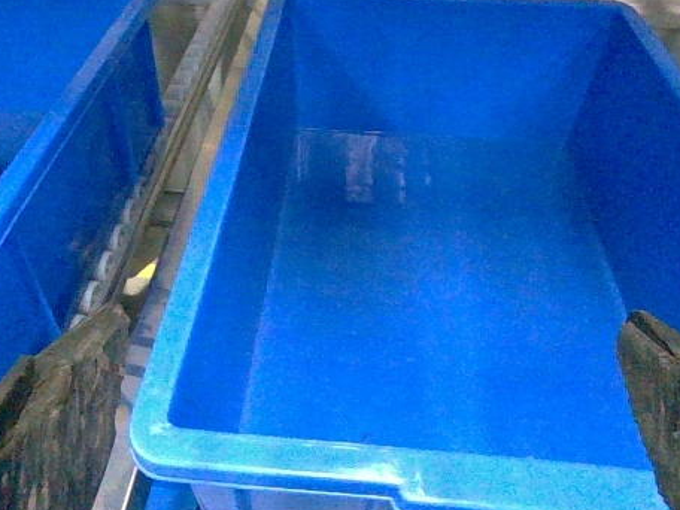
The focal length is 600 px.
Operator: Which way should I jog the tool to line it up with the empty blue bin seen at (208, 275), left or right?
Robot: Should be left.
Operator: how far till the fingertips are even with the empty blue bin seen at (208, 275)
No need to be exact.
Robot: Roughly 19 centimetres ahead of the tips.
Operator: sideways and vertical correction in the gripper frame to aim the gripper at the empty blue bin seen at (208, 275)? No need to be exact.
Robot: Move 7 centimetres left and 14 centimetres down.
